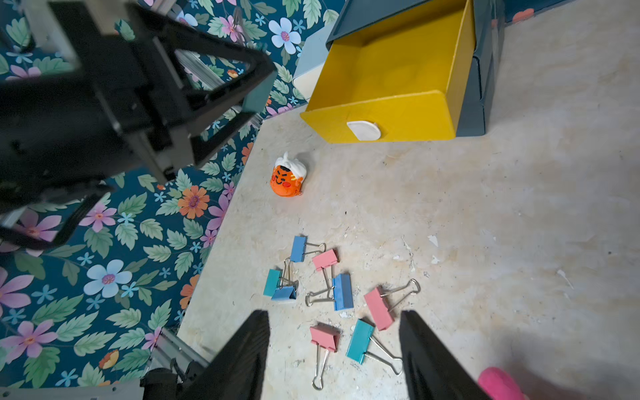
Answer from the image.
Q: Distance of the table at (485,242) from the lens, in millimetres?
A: Maybe 303mm.
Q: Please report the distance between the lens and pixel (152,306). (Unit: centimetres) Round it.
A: Roughly 66cm.
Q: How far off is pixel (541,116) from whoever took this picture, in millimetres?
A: Approximately 327mm.
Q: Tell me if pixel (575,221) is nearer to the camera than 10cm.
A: no
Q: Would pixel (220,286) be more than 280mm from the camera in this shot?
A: yes
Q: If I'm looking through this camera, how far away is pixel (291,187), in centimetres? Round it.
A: Close to 54cm.
